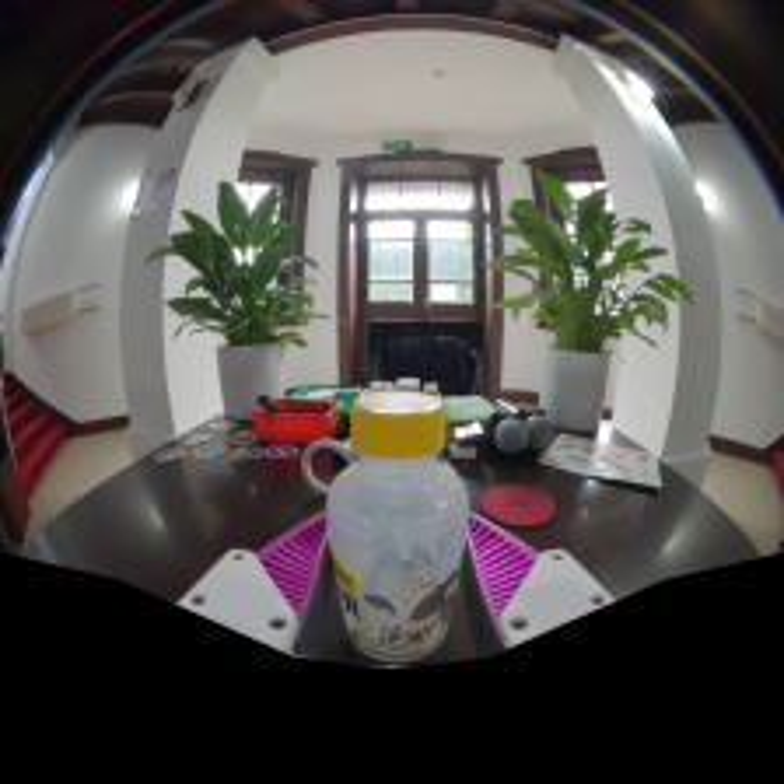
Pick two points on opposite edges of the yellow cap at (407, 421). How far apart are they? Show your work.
Physical size ≈ 3.2 cm
Opposite edges: (351, 421), (446, 421)
Apparent size = 446 − 351 = 95 px
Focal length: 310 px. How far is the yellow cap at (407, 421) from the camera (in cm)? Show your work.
Depth = focal length × physical size / apparent size = 310 × 3.2 / 95 = 10.4 cm
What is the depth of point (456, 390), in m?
1.010
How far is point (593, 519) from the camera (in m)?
0.265
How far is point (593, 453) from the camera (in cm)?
43.0
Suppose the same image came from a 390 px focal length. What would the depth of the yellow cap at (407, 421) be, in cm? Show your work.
Depth = focal length × physical size / apparent size = 390 × 3.2 / 95 = 13.1 cm
